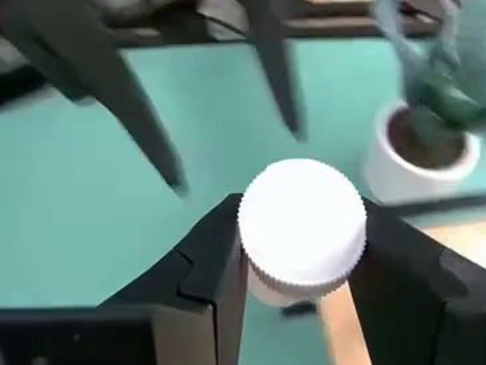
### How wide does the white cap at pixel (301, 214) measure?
2.4 centimetres.

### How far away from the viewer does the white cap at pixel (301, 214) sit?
7.9 centimetres.

